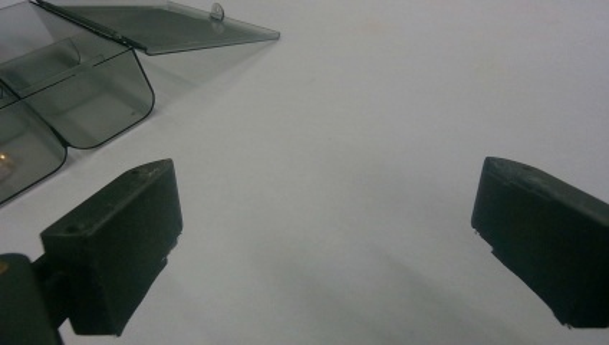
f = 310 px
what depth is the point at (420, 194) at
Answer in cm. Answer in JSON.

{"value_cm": 14.8}

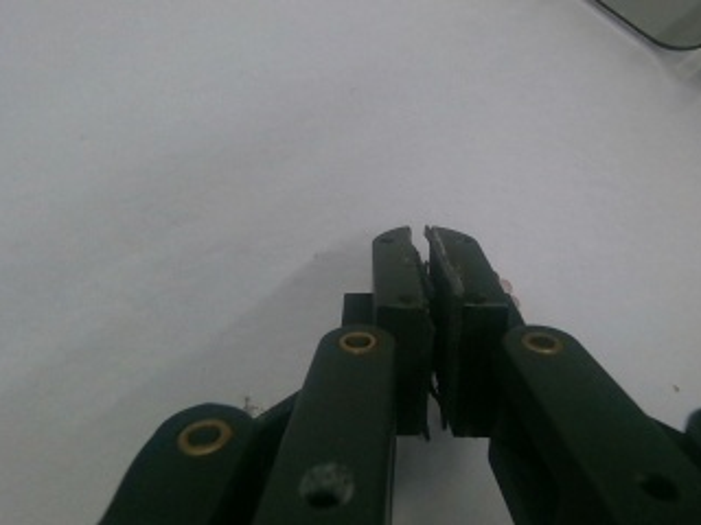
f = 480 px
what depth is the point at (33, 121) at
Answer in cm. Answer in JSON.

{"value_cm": 12.9}

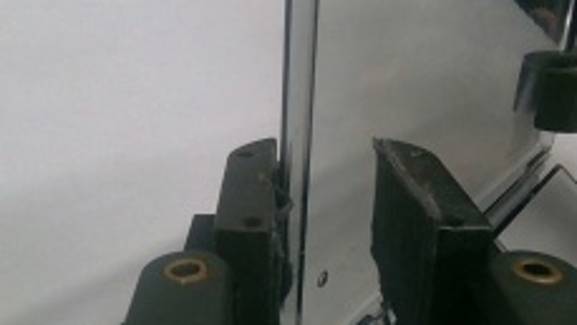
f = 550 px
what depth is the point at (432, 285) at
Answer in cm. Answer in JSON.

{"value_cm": 7.6}

